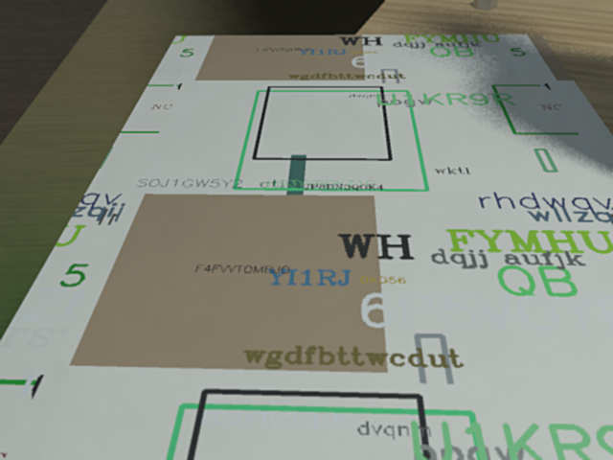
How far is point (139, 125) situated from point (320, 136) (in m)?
0.081

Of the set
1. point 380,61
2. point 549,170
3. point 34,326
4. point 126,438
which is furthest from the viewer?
point 380,61

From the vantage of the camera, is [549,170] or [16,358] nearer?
[16,358]

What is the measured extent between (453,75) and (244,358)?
200 mm

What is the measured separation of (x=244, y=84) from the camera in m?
0.297

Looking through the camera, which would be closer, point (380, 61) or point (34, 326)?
point (34, 326)

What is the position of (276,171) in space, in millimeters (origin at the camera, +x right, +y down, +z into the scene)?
(-12, -23, 235)

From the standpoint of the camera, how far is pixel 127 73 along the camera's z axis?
12.29 inches

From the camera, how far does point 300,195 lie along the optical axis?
0.222m

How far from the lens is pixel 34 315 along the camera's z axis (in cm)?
17.7

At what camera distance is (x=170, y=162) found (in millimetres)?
242

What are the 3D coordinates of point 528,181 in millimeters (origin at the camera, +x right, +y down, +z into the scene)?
(84, -18, 226)

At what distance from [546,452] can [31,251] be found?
16.7 centimetres

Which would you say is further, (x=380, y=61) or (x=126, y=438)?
(x=380, y=61)

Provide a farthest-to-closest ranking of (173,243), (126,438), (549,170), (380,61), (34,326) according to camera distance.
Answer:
(380,61) > (549,170) > (173,243) > (34,326) > (126,438)

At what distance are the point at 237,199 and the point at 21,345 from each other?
0.286 feet

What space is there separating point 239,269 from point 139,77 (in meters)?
0.162

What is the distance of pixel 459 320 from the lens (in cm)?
17.2

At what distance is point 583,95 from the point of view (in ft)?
0.920

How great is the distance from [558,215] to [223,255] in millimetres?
117

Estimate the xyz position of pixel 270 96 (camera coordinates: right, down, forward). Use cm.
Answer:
(-1.7, -6.4, 28.6)

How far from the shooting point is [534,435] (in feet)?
0.468

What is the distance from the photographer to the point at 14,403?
0.501 ft
